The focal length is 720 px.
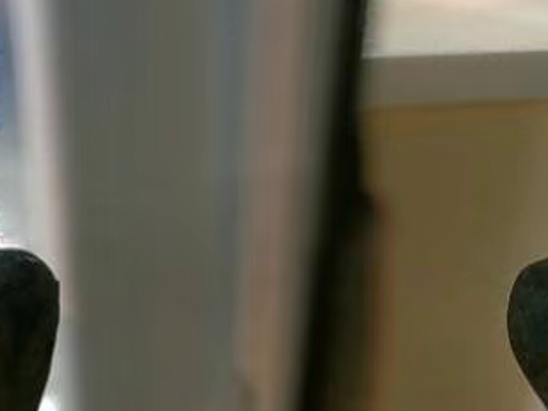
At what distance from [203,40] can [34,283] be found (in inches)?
5.03

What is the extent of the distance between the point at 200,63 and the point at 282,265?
0.071 m

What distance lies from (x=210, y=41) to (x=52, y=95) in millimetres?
53

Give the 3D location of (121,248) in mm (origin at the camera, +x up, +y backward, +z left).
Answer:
(-12, -202, 43)

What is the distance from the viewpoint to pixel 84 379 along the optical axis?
8.13 inches

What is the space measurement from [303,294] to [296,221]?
29 millimetres

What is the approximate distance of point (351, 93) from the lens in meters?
0.225

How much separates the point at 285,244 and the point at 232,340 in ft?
0.150

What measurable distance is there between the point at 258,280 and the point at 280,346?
2.7 cm

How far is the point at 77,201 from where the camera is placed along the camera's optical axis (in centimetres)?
18.5

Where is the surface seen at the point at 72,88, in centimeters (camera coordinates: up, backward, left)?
(2.9, -17.5, 5.0)

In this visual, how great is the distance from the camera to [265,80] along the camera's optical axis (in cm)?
21.3

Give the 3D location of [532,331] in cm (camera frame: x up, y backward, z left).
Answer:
(-1.6, -9.3, -3.3)

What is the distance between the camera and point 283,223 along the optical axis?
0.753ft

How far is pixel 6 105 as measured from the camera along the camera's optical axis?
0.741 feet

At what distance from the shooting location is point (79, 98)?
17.7 centimetres

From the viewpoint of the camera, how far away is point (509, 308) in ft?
0.323

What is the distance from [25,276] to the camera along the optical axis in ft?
0.287
